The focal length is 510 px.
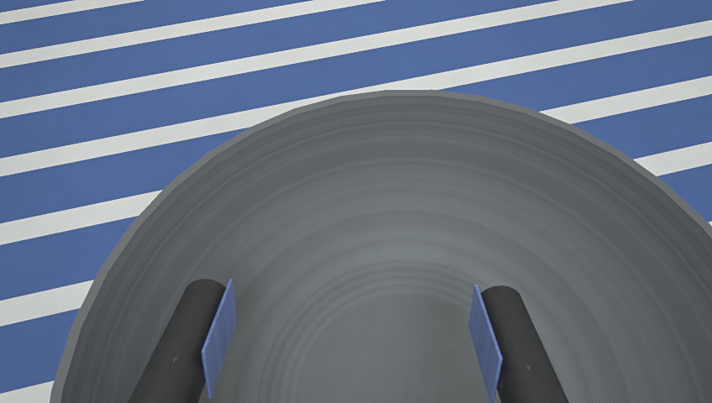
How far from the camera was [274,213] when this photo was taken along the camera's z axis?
20.1 cm

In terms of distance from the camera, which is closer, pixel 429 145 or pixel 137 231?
pixel 137 231

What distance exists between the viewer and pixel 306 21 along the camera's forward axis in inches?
11.98

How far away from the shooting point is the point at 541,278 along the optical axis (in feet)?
0.655

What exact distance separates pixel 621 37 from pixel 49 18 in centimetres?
33.8

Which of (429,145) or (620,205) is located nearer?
(620,205)

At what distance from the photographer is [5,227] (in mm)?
234

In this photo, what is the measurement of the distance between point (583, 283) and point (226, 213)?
135mm

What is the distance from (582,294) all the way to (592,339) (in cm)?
1.6

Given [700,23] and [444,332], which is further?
[700,23]

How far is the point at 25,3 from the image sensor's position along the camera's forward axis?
0.318 m

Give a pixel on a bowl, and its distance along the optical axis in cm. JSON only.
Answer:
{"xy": [401, 256], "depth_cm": 21.4}

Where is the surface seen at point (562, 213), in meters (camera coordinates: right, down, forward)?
(0.078, 0.005, 0.194)

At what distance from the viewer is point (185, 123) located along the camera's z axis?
26.4 cm

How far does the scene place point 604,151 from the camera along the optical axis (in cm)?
17.5

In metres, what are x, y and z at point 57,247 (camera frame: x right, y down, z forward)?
(-0.132, 0.020, 0.228)

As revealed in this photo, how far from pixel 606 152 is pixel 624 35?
15.6cm

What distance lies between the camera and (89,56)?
0.958 ft
